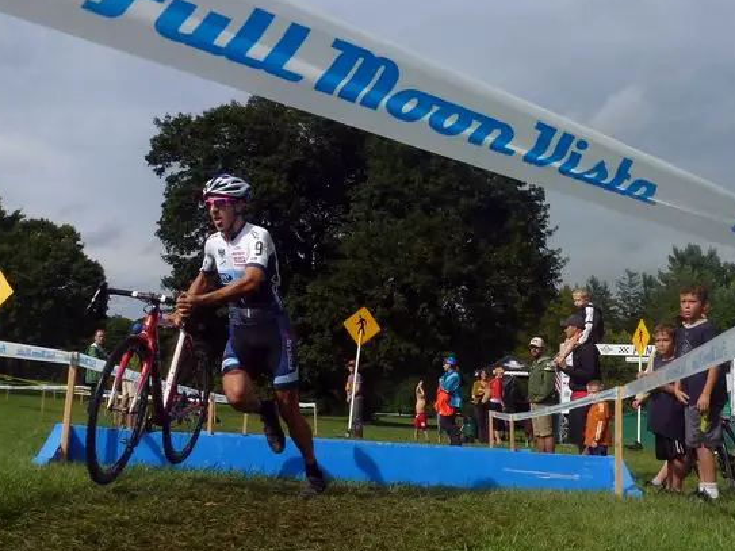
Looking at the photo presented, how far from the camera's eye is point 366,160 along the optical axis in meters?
48.8

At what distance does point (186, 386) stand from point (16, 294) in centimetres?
7946

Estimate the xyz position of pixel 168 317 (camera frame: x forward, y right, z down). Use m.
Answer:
(6.96, -1.38, 0.29)

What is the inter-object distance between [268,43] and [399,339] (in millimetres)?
42380

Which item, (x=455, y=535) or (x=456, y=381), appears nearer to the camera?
(x=455, y=535)

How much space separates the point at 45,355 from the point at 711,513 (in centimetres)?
803

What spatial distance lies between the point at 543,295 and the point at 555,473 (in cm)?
3886

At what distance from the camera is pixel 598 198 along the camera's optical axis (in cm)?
283

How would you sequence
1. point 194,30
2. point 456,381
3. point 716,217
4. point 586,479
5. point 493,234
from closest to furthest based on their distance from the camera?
point 194,30 → point 716,217 → point 586,479 → point 456,381 → point 493,234

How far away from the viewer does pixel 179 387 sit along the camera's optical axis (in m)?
7.47

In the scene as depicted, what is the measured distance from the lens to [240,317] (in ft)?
23.6

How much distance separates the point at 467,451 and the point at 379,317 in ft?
114

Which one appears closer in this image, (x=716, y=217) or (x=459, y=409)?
(x=716, y=217)

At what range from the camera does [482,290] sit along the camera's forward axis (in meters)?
45.6

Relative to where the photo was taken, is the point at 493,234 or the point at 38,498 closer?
the point at 38,498

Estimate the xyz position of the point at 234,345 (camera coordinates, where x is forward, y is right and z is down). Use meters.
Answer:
(7.28, -0.97, 0.51)

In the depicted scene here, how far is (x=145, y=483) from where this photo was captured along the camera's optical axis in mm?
7048

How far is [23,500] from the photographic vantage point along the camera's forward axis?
5.93 meters

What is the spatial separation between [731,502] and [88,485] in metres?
5.28

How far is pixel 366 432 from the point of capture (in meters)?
29.9

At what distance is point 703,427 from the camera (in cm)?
898

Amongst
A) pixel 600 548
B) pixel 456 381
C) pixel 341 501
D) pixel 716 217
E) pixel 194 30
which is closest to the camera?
pixel 194 30

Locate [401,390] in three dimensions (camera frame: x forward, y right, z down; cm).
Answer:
(7003, 247, 817)
